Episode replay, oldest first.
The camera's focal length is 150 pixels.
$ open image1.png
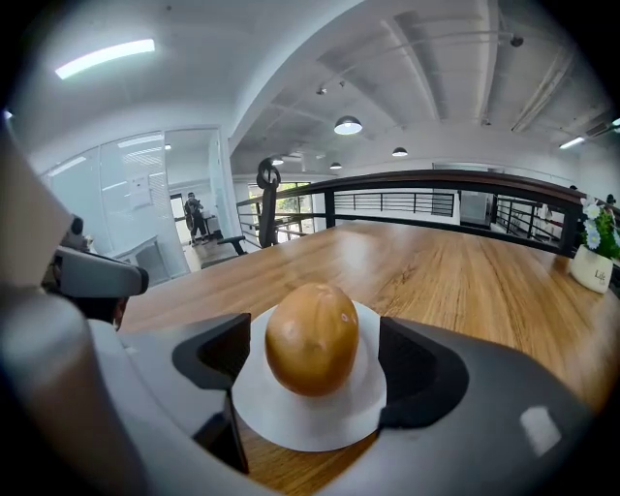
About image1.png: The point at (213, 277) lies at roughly 0.28 m from the camera.
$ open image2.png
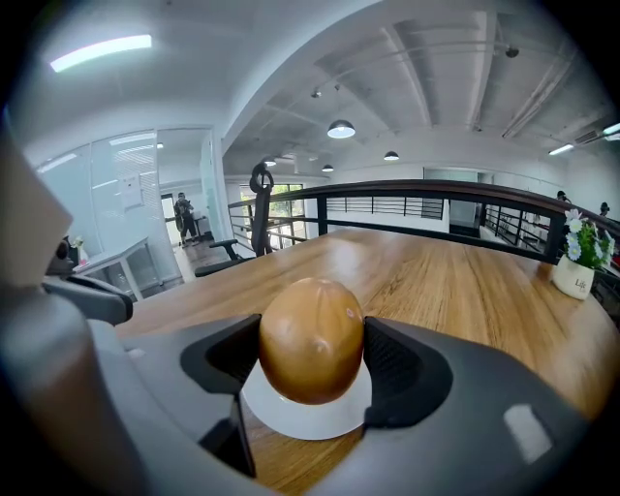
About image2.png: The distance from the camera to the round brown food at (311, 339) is 0.06 m.
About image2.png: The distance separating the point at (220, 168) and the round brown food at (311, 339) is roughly 2.92 m.
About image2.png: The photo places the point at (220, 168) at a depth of 2.10 m.
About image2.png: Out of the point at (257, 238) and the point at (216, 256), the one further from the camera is the point at (216, 256).
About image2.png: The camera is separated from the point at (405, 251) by 0.39 m.
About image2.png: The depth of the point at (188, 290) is 0.28 m.
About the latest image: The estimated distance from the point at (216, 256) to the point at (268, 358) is 3.53 m.
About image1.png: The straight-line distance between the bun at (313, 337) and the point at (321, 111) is 4.99 m.
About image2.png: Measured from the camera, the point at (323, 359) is 0.06 m away.
